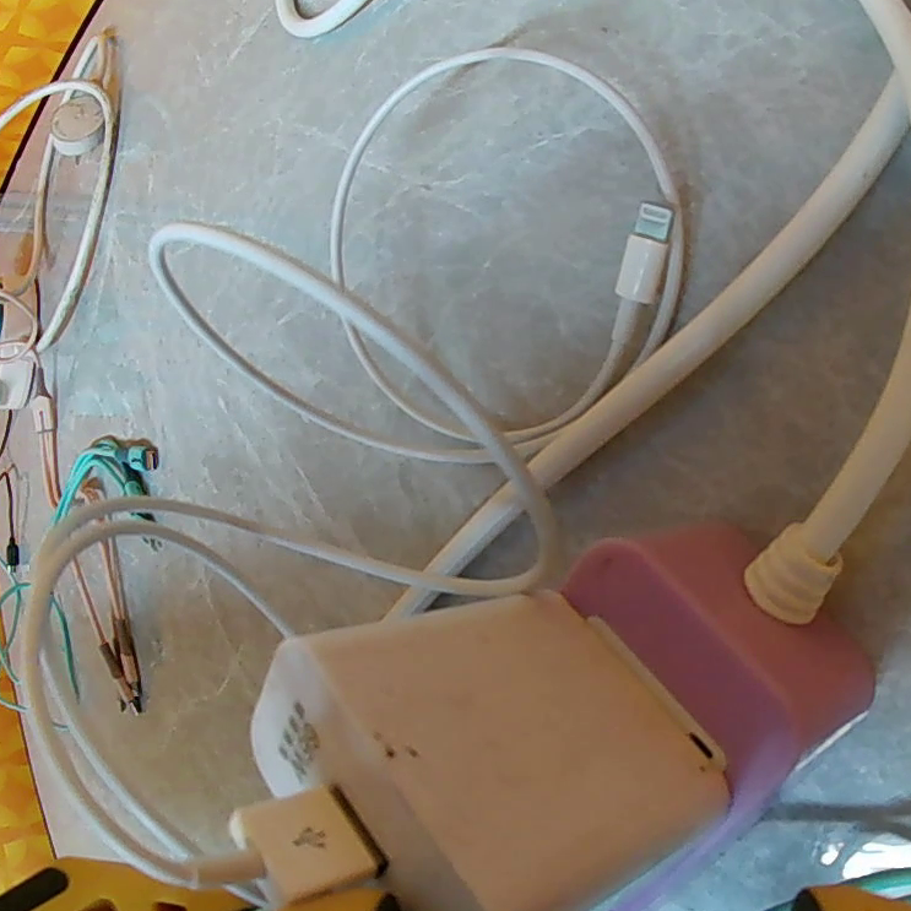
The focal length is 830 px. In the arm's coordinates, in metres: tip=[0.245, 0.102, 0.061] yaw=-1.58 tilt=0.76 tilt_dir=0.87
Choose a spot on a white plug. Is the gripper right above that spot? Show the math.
White plug: at (499, 716)
Where the gripper would land: (598, 902)
Gap right in the image ≈ -0.019 m
Gap up in the image ≈ 0.020 m
Image right, in the arm's axes = (cos(yaw), sin(yaw)) = (cos(-1.58), sin(-1.58)) = (-0.009, -1.000)
Image up, in the arm's axes = (-sin(yaw), cos(yaw)) = (1.000, -0.009)
Move = gap right × image right + gap up × image up = -0.019 × (-0.009, -1.000) + 0.020 × (1.000, -0.009) = (0.020, 0.019) m
New position = tip + move = (0.245, 0.102) + (0.020, 0.019) = (0.265, 0.121) m
Length of the move = √(0.020² + 0.019²) = 0.028 m
Lined up (within 0.02 m)? 0.028 ≥ 0.02, so no
